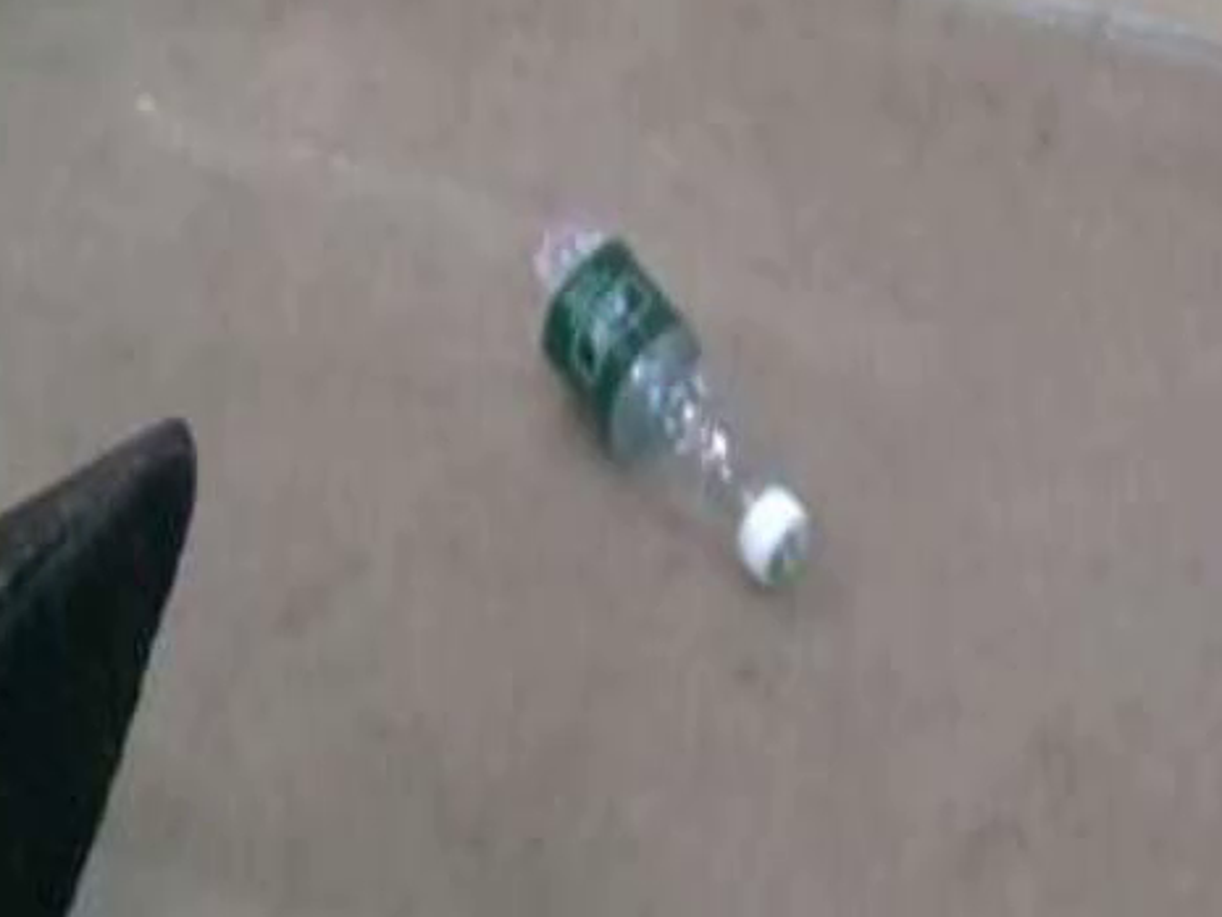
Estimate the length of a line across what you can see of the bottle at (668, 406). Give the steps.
Physical size ~ 5.3 cm
Edge pixels: (606, 446), (708, 381)
Apparent size = sqrt((708 - 606)**2 + (446 - 381)**2) = 121 px
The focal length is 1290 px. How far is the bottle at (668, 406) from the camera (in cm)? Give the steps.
Distance = focal length * physical size / apparent size = 1290 * 5.3 / 121 = 56.5 cm
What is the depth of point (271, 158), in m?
0.763
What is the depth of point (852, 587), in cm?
58.0
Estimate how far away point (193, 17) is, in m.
0.883
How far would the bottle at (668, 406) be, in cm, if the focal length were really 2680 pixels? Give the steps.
Distance = focal length * physical size / apparent size = 2680 * 5.3 / 121 = 117.4 cm
